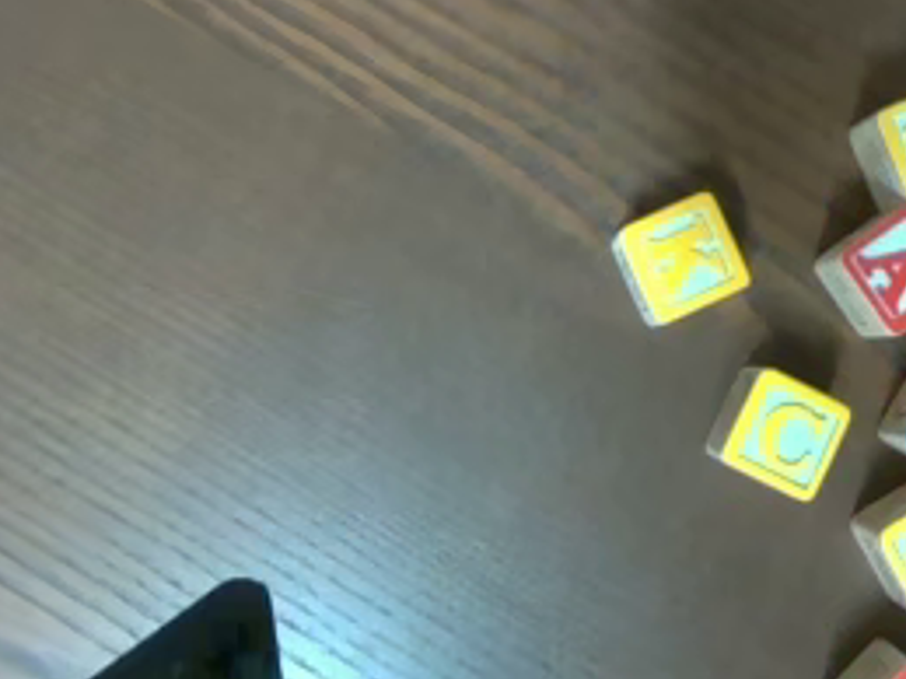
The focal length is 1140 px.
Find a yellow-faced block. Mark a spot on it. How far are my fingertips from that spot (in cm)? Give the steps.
Where the fingertips would meet: at (594, 649), depth ≈ 9.5 cm
Yellow-faced block: at (680, 260), depth ≈ 32.9 cm
Ahead = object depth − fingertip depth = 32.9 − 9.5 = 23.4 cm
Right of the fingertips ≈ 2.2 cm
Down from the fingertips ≈ -3.0 cm
Total distance = √(ahead² + right² + down²) = √(23.4² + 2.2² + (-3.0)²) = 23.7 cm
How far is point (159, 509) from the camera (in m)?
0.340
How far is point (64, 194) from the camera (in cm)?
34.6
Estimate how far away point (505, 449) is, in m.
0.350
